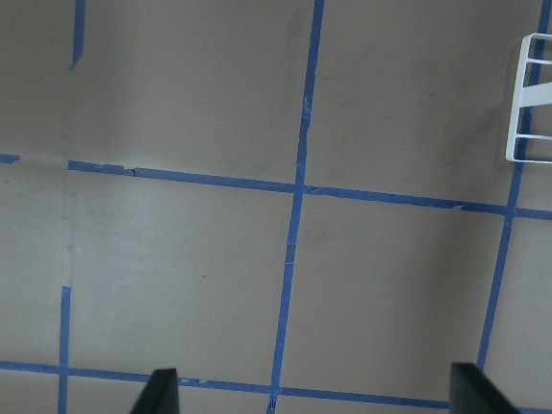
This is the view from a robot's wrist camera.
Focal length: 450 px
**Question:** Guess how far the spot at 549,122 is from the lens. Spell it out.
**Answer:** Forty-eight centimetres.

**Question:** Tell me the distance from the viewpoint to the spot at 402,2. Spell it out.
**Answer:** Forty-six centimetres.

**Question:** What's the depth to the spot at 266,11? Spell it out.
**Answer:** Forty-six centimetres.

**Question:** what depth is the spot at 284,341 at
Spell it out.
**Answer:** Fifty-one centimetres.

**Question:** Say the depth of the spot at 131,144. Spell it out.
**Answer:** Forty-eight centimetres.

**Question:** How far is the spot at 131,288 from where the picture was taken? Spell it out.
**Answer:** Fifty centimetres.

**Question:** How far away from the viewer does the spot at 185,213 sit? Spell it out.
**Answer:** Forty-nine centimetres.

